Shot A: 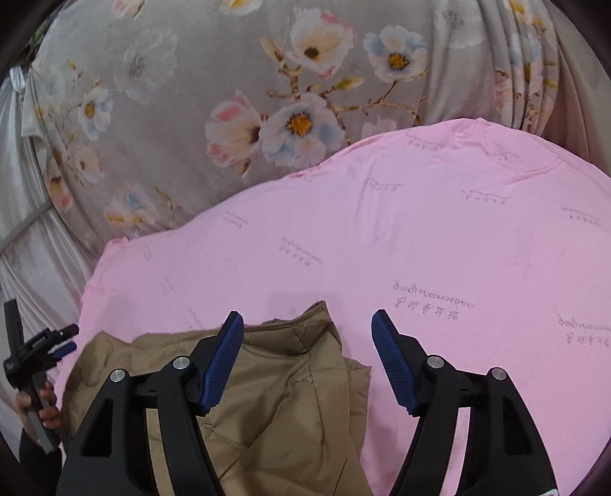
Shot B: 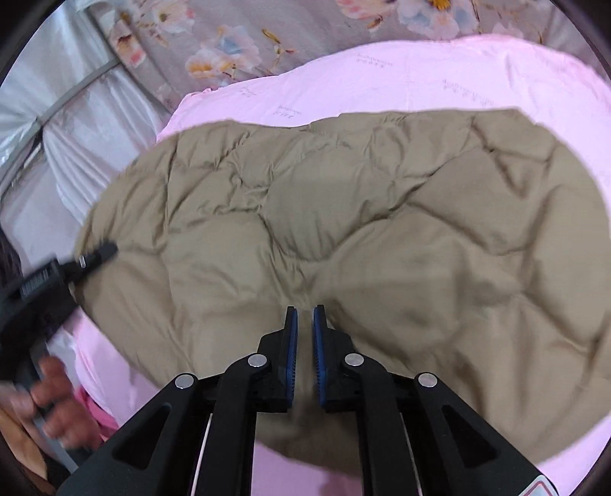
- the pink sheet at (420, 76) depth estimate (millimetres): 300
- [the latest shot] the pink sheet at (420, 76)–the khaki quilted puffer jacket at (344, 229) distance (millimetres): 395
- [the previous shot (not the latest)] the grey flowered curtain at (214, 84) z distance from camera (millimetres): 424
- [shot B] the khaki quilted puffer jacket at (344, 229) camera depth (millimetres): 142
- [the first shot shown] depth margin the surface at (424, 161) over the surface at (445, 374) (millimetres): 400
